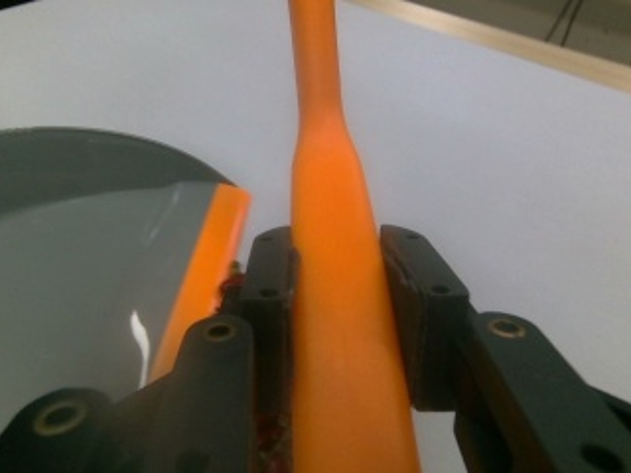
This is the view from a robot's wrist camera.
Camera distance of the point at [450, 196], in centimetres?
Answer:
22.4 centimetres
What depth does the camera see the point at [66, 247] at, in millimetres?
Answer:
188 millimetres
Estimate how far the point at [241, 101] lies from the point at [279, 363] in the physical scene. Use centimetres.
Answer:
23.4 centimetres
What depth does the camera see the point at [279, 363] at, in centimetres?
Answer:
7.6 centimetres
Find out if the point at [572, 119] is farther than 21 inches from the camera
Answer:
Nope
